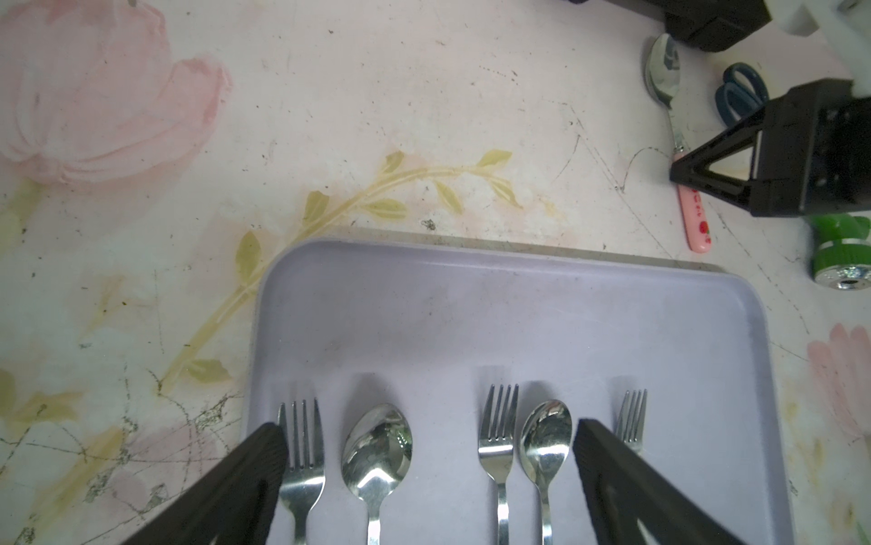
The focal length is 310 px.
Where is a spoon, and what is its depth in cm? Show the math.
Pixel: (376, 457)
Endpoints: (341, 459), (399, 482)
Span in pixels = sqrt((399 - 341)**2 + (482 - 459)**2) = 62 px
True span ~ 3.5 cm
Distance from the camera = focal length * true span / span in pixels = 310 * 3.5 / 62 = 17.5 cm
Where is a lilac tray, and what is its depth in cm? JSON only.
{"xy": [403, 326], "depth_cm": 19.0}
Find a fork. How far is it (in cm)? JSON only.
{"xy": [497, 432], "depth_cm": 19.4}
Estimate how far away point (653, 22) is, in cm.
28.5
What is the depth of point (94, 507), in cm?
14.2
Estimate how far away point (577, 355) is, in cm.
21.7
